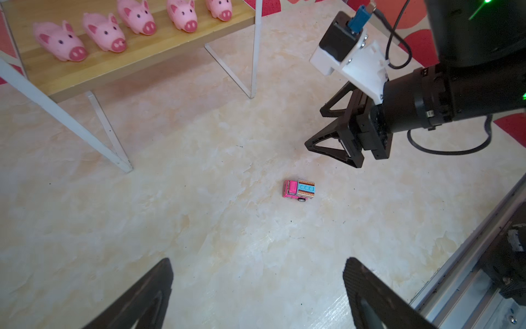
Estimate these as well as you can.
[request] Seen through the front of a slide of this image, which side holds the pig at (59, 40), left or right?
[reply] left
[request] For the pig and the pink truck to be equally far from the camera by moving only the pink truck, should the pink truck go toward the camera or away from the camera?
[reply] toward the camera
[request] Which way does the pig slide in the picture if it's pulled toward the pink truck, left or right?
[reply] right
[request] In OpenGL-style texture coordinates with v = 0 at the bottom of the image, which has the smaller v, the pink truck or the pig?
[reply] the pink truck
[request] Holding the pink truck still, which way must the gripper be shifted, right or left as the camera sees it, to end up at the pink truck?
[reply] right
